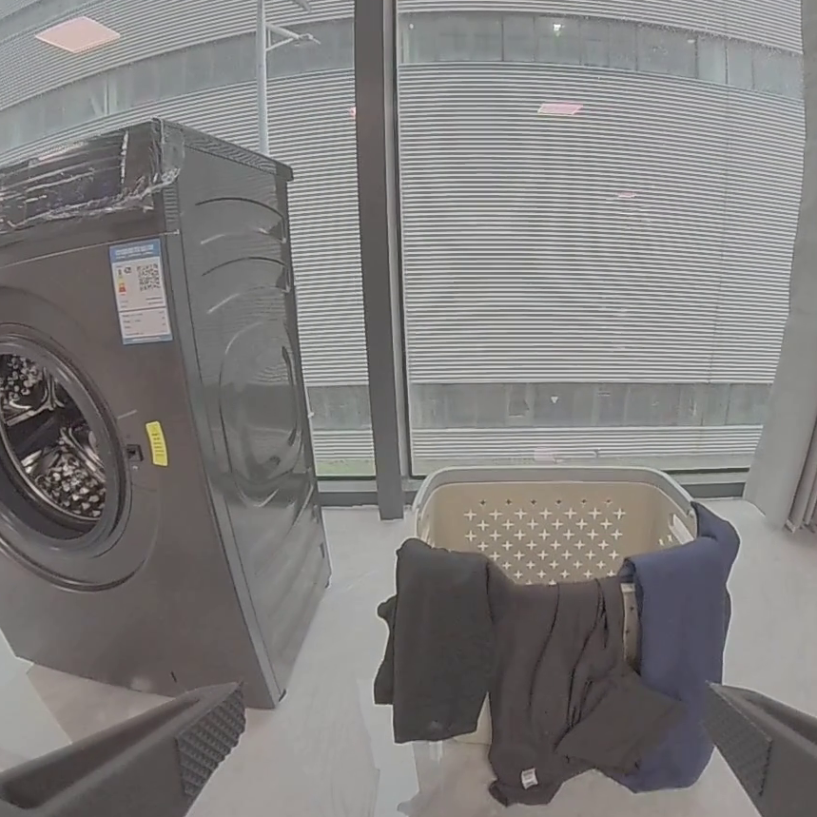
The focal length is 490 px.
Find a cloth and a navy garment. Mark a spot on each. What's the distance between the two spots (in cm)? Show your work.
Cloth: at (433, 678), depth ≈ 53.8 cm
Navy garment: at (680, 587), depth ≈ 50.2 cm
Gap in the image plane ≈ 29.5 cm
Depth gap = 53.8 - 50.2 = 3.6 cm
Distance = sqrt(gap in the image plane^2 + depth gap^2) = sqrt(29.5^2 + 3.6^2) = 29.7 cm
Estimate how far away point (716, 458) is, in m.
1.416
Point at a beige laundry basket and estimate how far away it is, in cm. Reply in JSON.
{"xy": [553, 526], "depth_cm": 78.5}
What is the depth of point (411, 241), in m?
1.191
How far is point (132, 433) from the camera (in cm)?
52.9
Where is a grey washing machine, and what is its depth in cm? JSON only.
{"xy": [90, 307], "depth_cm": 46.7}
